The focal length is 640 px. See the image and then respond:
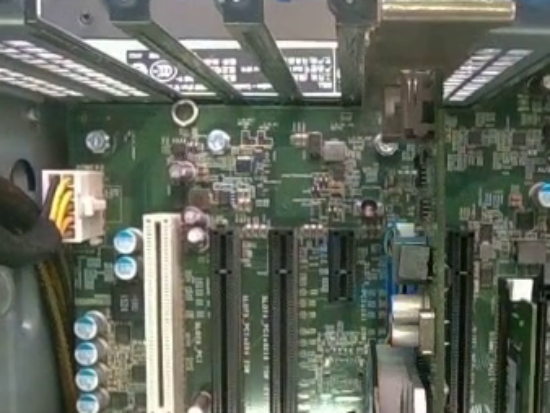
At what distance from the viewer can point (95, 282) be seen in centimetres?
23.4

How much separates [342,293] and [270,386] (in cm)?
4.3

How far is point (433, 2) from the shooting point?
0.368ft

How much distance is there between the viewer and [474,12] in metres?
0.11

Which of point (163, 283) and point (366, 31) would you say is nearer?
point (366, 31)

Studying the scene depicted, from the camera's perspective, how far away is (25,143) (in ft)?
0.72

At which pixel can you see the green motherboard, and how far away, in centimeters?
(287,186), 22.7 centimeters

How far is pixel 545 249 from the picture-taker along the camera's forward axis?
21.4 centimetres

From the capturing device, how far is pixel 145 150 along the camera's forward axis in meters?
0.23

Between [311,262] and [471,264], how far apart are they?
56mm

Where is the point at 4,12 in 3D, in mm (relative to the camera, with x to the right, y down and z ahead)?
(-47, -34, 122)

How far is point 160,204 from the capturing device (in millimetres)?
231

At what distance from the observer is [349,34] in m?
0.13

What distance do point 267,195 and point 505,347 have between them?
10.0 cm

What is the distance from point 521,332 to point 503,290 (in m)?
0.02

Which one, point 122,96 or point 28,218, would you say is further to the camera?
point 122,96

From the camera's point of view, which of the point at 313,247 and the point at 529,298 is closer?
the point at 529,298

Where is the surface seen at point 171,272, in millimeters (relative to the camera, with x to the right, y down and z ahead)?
(-34, 22, 220)
